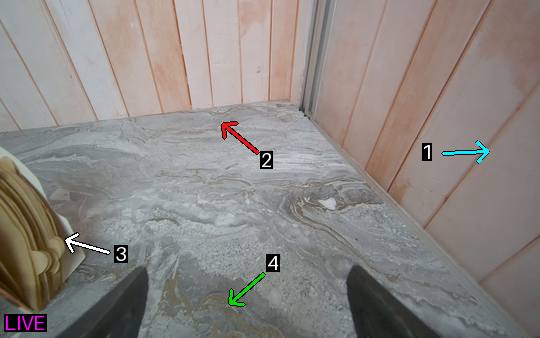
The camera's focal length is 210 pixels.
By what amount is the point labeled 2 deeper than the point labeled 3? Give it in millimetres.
around 237 mm
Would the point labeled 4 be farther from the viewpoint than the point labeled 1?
no
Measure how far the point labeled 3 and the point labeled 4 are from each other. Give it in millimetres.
around 160 mm
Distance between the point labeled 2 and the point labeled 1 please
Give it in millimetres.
around 368 mm
